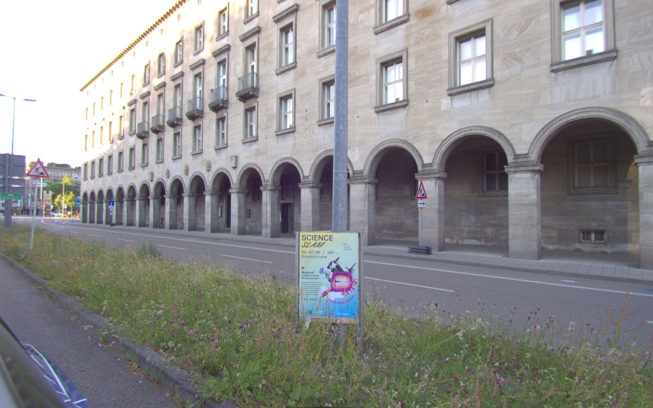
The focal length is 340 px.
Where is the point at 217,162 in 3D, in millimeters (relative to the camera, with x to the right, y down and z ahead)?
(-7936, -3053, 26003)

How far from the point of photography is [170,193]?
3159cm

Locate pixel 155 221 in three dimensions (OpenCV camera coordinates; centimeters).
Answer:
(-1661, 184, 3402)

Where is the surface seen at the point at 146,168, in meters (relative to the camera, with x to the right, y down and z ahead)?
(-18.10, -3.48, 35.12)

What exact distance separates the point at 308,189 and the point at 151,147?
22.9m

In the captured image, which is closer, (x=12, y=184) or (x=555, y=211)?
(x=555, y=211)

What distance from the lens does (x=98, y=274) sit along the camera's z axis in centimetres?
683

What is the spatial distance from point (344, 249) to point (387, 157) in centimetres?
688

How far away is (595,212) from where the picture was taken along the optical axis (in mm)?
13601

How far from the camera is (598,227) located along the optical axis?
13.5 meters

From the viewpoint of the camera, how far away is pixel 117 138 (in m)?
41.3

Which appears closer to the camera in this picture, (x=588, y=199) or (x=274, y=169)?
(x=588, y=199)

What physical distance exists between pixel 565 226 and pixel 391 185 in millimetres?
8489

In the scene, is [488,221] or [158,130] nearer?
[488,221]

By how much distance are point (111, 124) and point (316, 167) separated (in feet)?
122

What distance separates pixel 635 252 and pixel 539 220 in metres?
4.38

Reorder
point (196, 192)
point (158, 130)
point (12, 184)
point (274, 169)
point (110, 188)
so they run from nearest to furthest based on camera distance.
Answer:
point (274, 169) < point (12, 184) < point (196, 192) < point (158, 130) < point (110, 188)

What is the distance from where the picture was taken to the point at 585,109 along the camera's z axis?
36.5 ft

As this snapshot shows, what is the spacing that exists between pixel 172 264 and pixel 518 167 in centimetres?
1211

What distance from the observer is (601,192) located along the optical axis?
530 inches

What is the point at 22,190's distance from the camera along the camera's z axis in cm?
2338

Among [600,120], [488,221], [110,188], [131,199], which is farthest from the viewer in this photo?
[110,188]

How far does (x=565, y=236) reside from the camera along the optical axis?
46.5 ft
